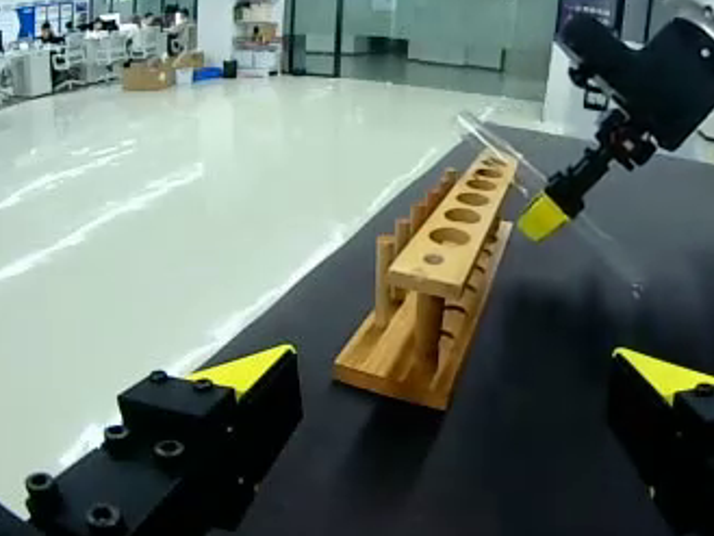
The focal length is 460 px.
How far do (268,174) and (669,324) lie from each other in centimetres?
297.5

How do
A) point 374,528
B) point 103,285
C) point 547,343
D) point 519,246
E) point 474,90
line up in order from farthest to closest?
point 474,90 > point 103,285 > point 519,246 > point 547,343 > point 374,528

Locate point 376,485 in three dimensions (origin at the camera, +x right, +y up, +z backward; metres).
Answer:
(0.004, -0.105, -0.204)

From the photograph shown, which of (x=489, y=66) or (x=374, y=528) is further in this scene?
(x=489, y=66)

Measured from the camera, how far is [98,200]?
8.666ft

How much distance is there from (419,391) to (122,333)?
5.340 ft

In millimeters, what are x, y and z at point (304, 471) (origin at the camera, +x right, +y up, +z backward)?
(-30, -101, -212)

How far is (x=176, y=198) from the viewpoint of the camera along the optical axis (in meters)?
2.706

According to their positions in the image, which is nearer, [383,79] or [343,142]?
[343,142]

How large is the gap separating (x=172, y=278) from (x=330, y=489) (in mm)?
1899

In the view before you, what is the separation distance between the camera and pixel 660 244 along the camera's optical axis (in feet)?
1.353

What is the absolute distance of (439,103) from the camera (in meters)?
4.659

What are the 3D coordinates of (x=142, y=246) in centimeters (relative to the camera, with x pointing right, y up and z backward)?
(-110.8, 6.4, -216.1)

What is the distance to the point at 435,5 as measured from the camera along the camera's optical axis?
529.5 centimetres

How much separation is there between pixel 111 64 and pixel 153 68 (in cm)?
93.6

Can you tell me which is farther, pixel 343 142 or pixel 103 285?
pixel 343 142

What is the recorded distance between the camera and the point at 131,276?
6.272 ft

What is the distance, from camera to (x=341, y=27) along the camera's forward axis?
5718 millimetres

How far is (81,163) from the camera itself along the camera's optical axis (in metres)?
3.220

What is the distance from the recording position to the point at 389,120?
4.174 m

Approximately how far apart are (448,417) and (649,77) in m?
0.241

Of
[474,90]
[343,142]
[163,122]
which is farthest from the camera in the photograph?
[474,90]

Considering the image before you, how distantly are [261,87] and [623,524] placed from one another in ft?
20.289
